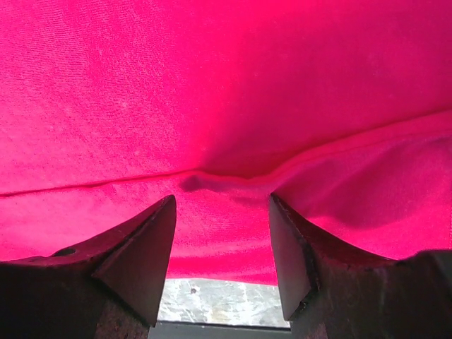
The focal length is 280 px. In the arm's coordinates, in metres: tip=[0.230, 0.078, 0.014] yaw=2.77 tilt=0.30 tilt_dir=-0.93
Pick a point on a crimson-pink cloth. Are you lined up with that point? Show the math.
Crimson-pink cloth: at (217, 104)
Where the gripper would land: (224, 196)
Error right in the image ~ -0.002 m
Error up in the image ~ 0.054 m
Image right, in the arm's axes = (cos(yaw), sin(yaw)) = (cos(2.77), sin(2.77)) = (-0.932, 0.363)
Image up, in the arm's axes = (-sin(yaw), cos(yaw)) = (-0.363, -0.932)
Move = error right * image right + error up * image up = -0.002 * (-0.932, 0.363) + 0.054 * (-0.363, -0.932) = (-0.018, -0.051) m
Goal = tip + move = (0.230, 0.078) + (-0.018, -0.051) = (0.212, 0.027) m
Distance to move = sqrt((-0.018)**2 + (-0.051)**2) = 0.054 m
Lined up (within 0.02 m)? 0.054 >= 0.02, so no
